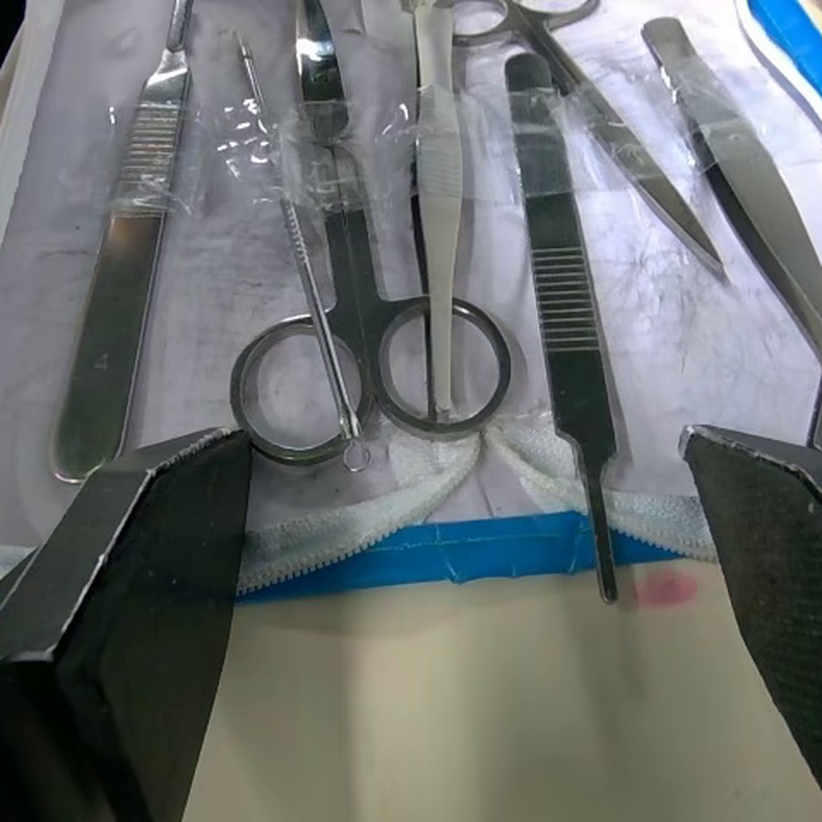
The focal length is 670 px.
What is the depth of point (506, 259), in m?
0.13
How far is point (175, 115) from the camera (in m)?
0.14
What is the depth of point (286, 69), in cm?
15.0
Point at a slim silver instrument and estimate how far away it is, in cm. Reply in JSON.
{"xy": [89, 435], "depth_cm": 10.3}
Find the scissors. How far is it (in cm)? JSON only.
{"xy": [519, 29], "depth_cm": 16.3}
